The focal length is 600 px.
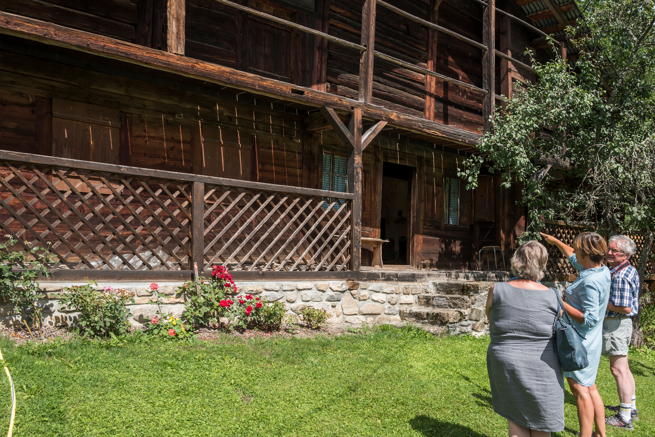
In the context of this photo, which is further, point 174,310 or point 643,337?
point 643,337

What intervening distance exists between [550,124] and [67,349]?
8575 mm

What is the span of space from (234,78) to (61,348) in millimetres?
3658

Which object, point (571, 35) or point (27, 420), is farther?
point (571, 35)

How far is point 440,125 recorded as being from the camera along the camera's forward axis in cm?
1012

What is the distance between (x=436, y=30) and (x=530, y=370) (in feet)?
32.8

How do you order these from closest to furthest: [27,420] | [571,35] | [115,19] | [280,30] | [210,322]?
[27,420] → [210,322] → [115,19] → [280,30] → [571,35]

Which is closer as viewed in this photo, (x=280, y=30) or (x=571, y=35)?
(x=280, y=30)

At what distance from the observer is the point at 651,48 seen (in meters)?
9.54

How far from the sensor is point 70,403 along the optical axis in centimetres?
428

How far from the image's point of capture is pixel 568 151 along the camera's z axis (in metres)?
10.4

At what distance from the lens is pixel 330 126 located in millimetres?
9328

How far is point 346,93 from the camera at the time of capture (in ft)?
34.2

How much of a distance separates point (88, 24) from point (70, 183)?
2670 mm

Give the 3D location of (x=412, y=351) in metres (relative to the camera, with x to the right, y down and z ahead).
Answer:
(0.97, 1.52, 6.94)

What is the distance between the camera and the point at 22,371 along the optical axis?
471cm

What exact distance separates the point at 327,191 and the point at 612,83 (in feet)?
18.6

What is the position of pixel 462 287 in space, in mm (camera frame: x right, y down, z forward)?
(2019, 1029, 8959)

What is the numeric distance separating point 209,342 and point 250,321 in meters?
0.95

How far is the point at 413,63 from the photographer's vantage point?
38.7 feet

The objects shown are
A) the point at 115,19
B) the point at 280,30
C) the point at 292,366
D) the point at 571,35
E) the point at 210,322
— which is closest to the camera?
the point at 292,366

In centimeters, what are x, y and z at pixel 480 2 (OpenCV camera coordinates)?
(288, -408, 1099)

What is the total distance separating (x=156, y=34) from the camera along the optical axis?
8.32 metres
